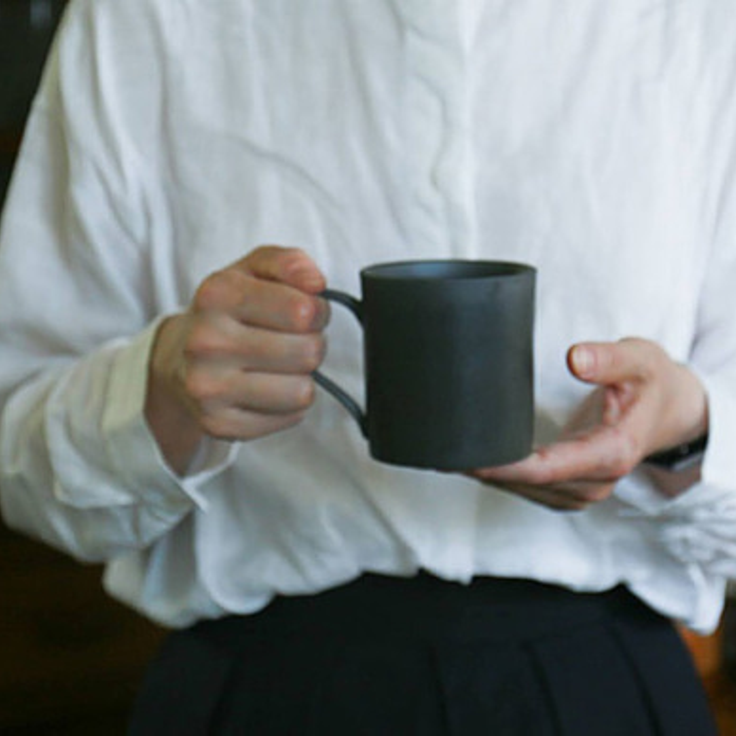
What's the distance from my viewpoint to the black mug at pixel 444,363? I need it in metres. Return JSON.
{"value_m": 1.26}
